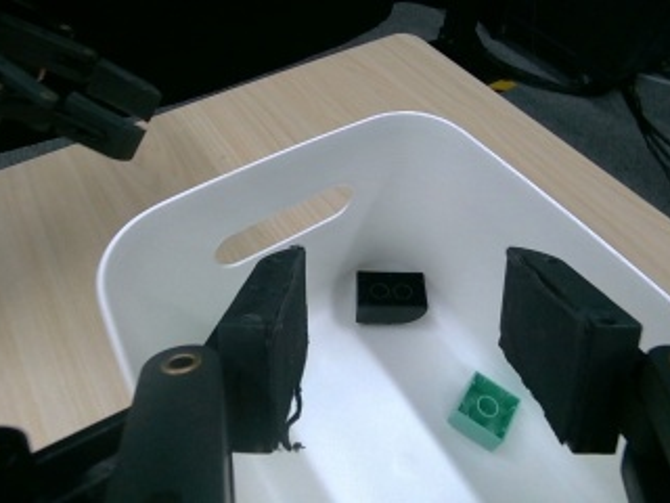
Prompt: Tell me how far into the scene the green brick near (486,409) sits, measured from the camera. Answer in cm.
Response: 27.0 centimeters.

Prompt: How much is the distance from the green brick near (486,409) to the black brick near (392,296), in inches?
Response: 3.6 inches.

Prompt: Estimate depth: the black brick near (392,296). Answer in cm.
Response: 30.5 centimeters.

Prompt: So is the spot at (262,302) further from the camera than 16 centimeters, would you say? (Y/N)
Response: N.

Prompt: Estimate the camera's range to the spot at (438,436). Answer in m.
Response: 0.276 meters.

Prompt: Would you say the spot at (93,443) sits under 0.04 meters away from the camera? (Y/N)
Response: N.

